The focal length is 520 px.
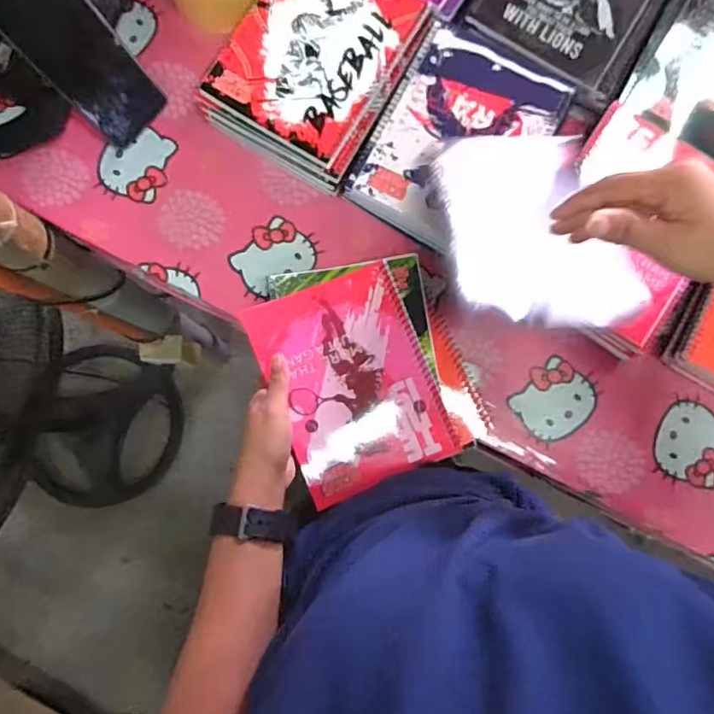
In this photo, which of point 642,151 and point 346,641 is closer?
point 346,641

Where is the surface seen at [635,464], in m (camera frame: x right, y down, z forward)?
(0.281, 0.108, 0.519)

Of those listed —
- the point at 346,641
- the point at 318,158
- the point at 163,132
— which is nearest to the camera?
the point at 346,641

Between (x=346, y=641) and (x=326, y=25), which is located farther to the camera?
(x=326, y=25)

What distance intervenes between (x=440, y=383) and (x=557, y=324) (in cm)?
13.9

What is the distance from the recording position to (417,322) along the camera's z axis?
1.653 ft

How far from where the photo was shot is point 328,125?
502 mm

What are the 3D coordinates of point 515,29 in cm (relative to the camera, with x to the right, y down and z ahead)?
(15.9, -32.8, 51.6)

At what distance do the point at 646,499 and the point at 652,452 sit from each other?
4.7 cm

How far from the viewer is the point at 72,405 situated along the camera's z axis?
118.4 cm

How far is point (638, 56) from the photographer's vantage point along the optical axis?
52.3cm

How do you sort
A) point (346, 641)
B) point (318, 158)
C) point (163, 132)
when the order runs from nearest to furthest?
point (346, 641) → point (318, 158) → point (163, 132)

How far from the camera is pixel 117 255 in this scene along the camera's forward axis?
0.534 m

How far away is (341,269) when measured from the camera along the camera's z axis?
1.676ft

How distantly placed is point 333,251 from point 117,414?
0.948 metres

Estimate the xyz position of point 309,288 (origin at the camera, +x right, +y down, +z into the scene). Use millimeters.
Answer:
(-46, -67, 501)

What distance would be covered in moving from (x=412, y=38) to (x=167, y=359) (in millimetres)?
663

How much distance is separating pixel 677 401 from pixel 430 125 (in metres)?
0.374

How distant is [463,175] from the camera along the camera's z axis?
0.508 m

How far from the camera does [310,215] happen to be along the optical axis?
541mm

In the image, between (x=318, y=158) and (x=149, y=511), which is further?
(x=149, y=511)

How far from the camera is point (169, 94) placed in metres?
0.547

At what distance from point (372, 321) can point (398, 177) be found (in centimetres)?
14.1
